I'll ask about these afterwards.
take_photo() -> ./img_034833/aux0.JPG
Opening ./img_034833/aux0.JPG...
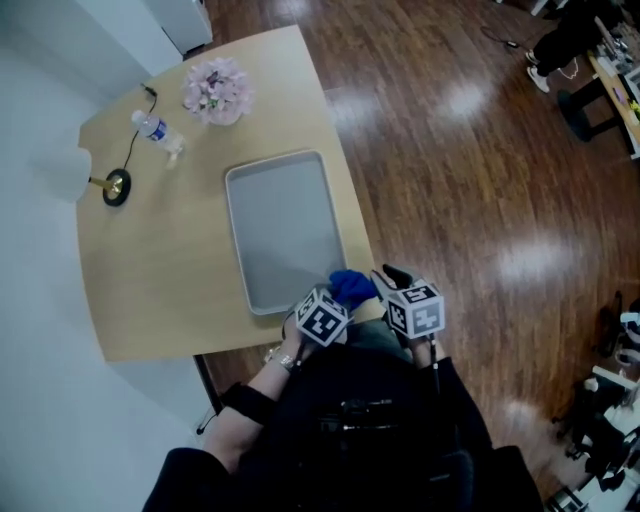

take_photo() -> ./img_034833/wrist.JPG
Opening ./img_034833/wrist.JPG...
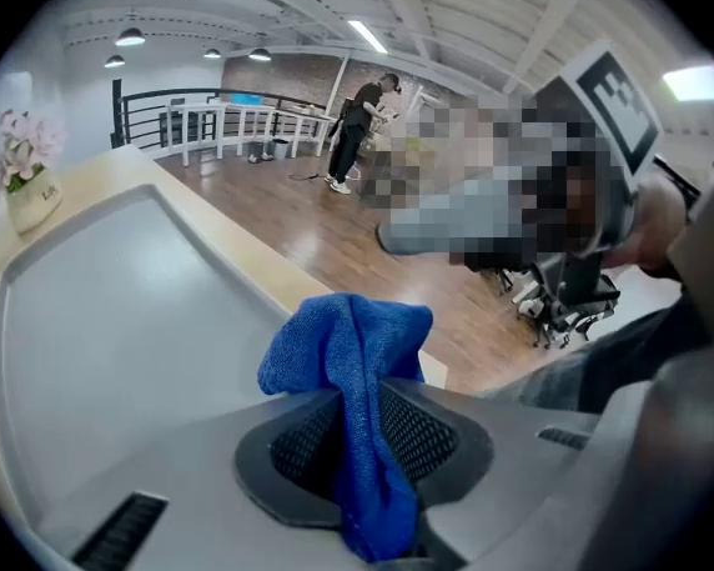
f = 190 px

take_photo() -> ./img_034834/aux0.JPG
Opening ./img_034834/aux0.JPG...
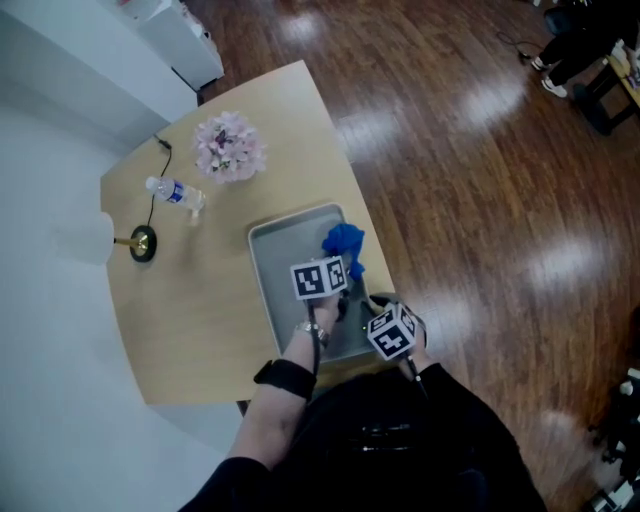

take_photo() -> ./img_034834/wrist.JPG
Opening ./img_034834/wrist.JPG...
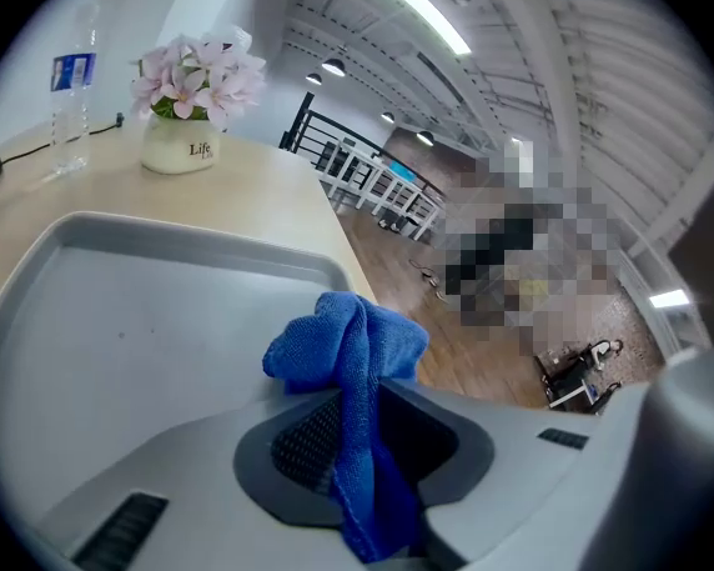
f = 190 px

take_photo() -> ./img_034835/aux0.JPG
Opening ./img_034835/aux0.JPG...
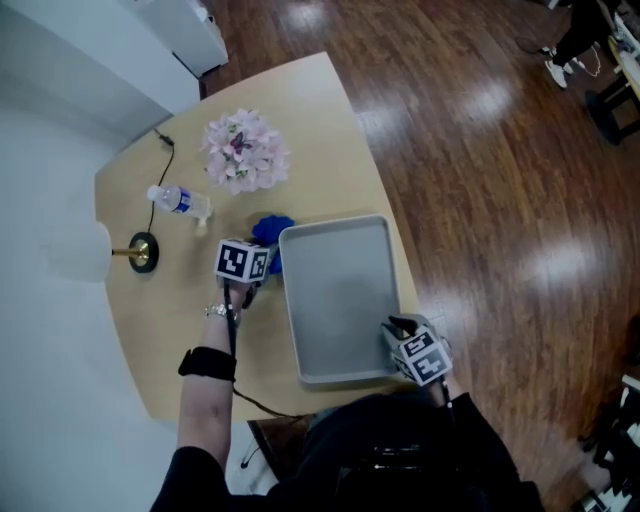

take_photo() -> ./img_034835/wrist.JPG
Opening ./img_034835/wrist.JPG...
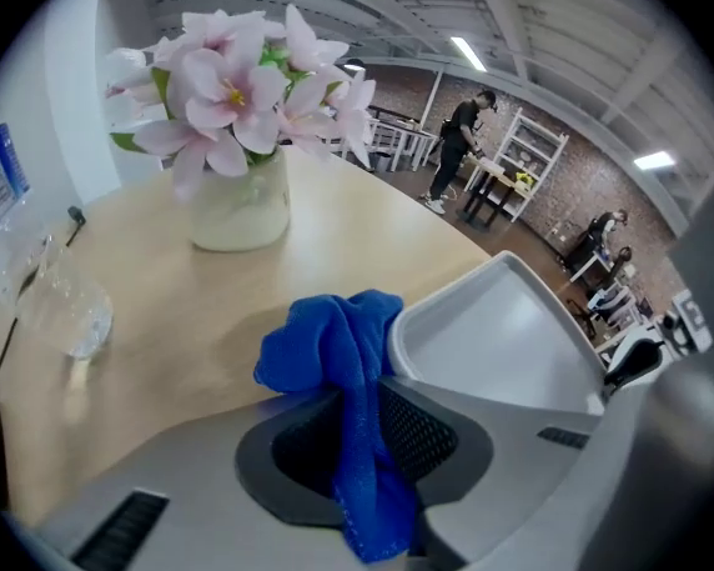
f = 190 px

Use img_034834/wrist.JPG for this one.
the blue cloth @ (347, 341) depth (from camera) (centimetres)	9
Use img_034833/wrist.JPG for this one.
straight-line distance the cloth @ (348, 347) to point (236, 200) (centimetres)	201
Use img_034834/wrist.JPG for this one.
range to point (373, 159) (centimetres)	243
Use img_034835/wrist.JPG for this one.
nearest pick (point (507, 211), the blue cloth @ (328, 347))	blue cloth @ (328, 347)
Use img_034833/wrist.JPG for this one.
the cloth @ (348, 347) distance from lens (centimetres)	8
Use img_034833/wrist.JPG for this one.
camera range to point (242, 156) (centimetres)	225
